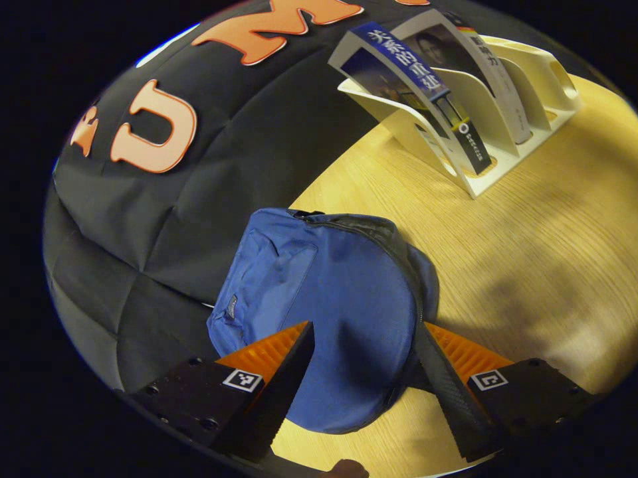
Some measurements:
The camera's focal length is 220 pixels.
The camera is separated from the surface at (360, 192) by 40.2 centimeters.
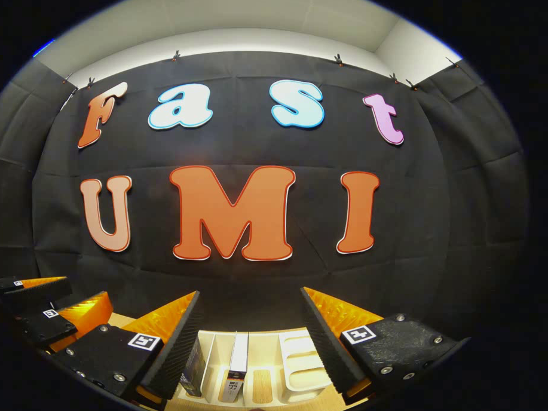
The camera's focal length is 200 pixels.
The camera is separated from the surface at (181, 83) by 55.2 centimeters.
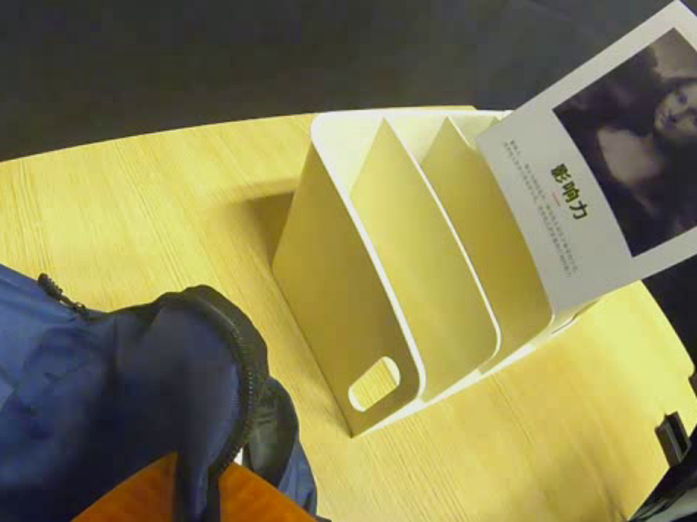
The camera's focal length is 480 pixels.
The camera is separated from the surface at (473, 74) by 75.2 centimeters.
